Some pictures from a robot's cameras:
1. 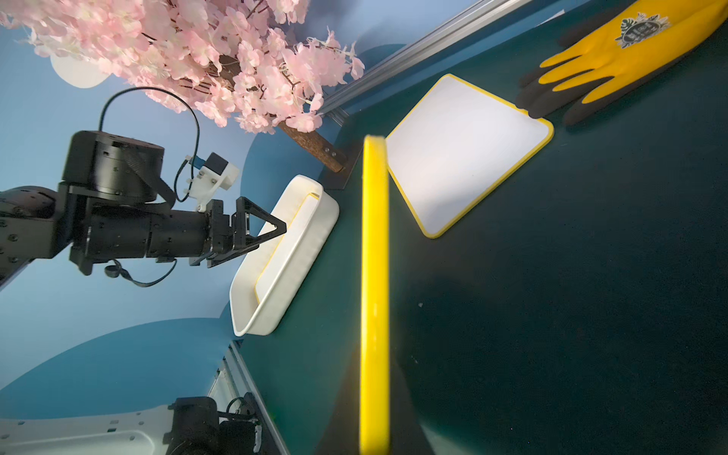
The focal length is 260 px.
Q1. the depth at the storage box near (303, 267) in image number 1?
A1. 22.0 inches or so.

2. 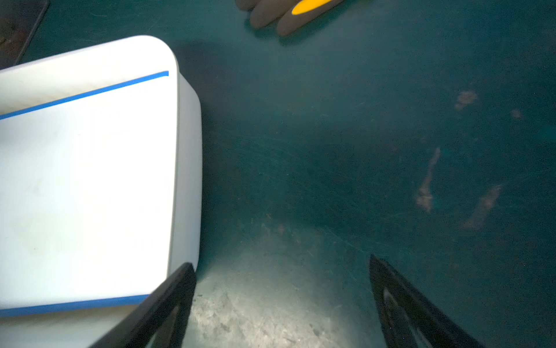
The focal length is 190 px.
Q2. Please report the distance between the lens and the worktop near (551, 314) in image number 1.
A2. About 9.4 inches from the camera.

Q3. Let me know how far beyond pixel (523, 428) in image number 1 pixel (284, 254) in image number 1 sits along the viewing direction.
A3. Something like 18.5 inches.

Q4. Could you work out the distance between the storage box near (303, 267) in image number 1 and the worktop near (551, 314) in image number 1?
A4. It's about 17.5 inches.

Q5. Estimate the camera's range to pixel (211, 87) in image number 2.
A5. Pixel (211, 87) in image number 2 sits about 9.9 inches away.

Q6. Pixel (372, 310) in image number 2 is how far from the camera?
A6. Somewhere near 6.7 inches.

